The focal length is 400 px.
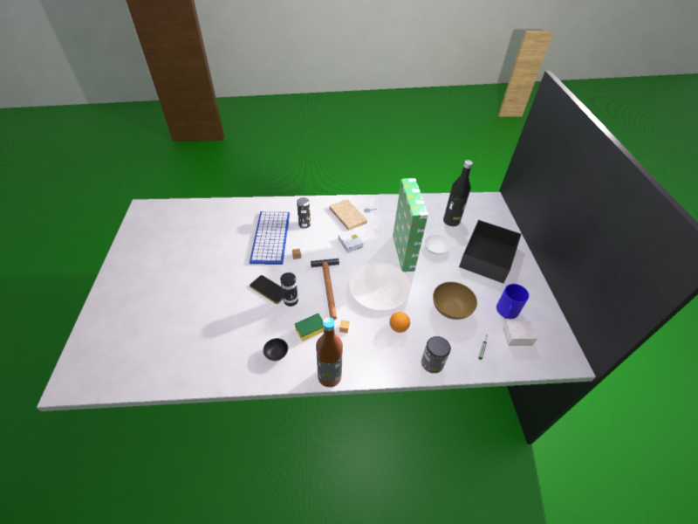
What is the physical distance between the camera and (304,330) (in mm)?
1322

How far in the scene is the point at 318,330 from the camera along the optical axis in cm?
133.2

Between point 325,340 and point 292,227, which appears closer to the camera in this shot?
point 325,340

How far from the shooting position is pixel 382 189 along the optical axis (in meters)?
2.90

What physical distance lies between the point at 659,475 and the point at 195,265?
208.2 centimetres

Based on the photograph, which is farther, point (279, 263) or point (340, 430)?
point (340, 430)

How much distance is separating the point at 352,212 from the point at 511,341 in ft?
2.72

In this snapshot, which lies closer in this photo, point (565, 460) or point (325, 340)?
point (325, 340)

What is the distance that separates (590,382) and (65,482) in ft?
6.53

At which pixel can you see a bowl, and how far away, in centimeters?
(437, 244), 165.3 centimeters

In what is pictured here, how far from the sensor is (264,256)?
61.49 inches

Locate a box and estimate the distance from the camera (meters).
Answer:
[519, 334], 1.319 meters

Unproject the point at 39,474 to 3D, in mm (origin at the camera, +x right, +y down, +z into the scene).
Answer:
(-1238, 850, 1592)

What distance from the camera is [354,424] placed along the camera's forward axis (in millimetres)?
1762

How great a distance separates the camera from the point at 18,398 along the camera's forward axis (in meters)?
1.79

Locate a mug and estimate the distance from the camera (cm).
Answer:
(509, 306), 134.9 cm

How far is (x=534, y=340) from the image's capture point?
131.6 cm

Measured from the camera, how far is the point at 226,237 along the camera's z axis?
5.406 feet

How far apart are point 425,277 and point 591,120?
74.5 cm

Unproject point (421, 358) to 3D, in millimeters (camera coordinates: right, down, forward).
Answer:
(234, 310, 1280)
